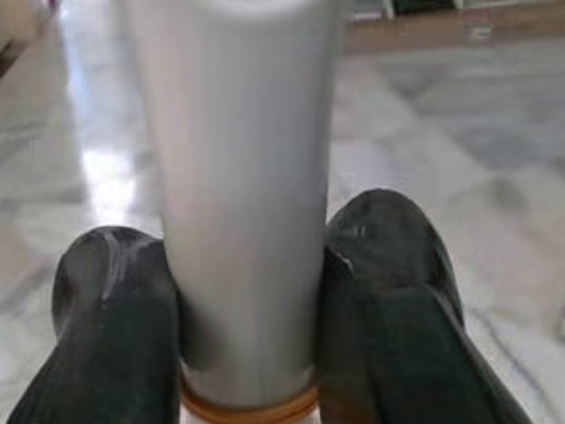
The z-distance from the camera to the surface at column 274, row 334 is 9.0 centimeters.
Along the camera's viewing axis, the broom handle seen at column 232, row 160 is 7.4 centimeters out.
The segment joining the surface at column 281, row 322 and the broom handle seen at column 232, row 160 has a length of 2.5 centimeters.
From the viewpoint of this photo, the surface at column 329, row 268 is 9.3 centimeters away.
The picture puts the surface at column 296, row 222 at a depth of 8.2 centimeters.
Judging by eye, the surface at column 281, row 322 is 8.9 centimeters from the camera.
